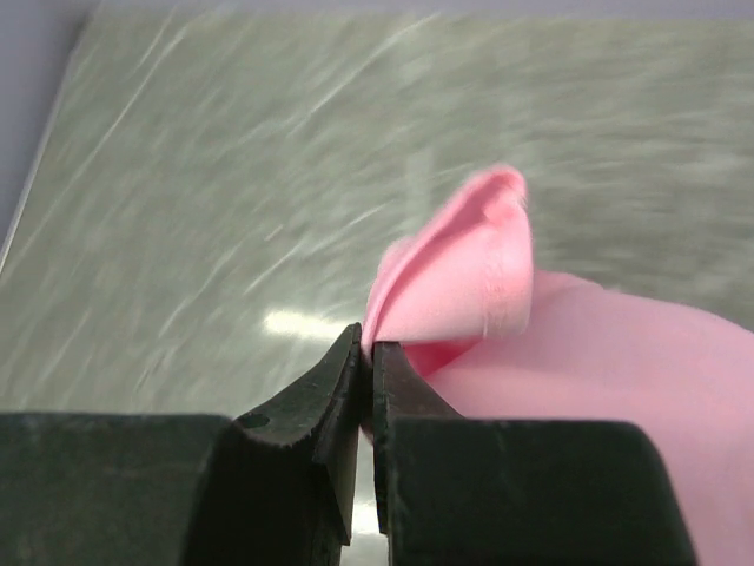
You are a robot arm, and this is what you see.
- jaw tip to the pink cloth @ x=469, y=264 distance: 0.04m.
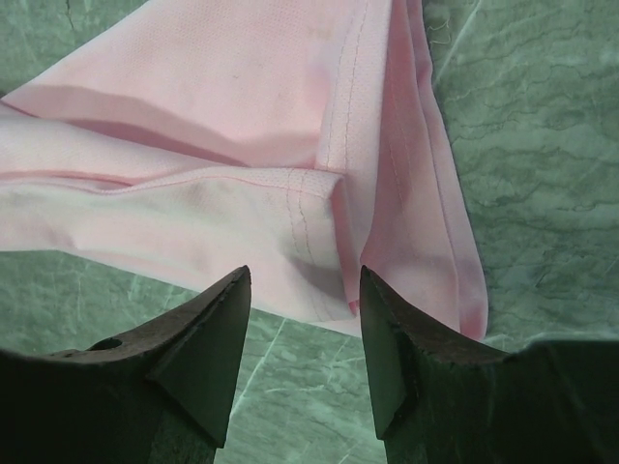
- jaw tip to the pink cloth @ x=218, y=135 distance: 0.09m.
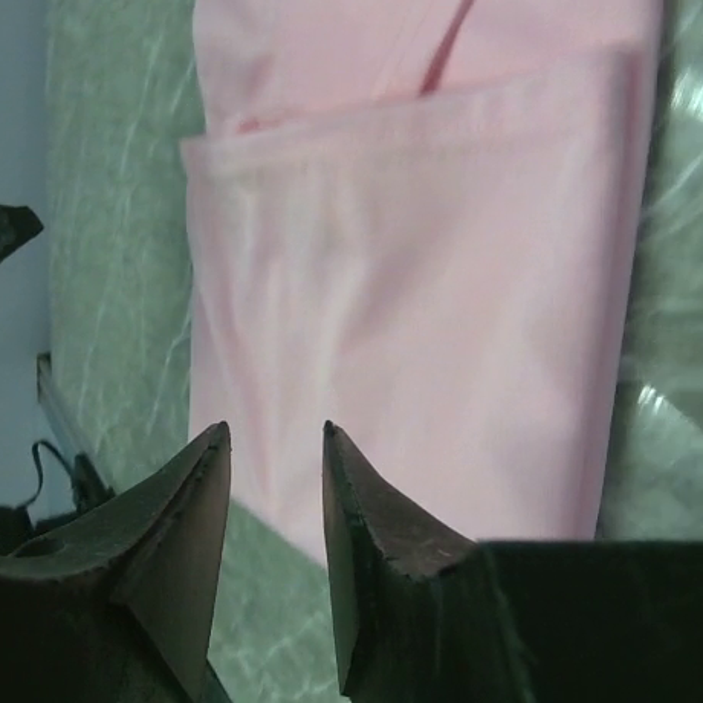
- jaw tip to the pink cloth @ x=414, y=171 distance: 0.11m.
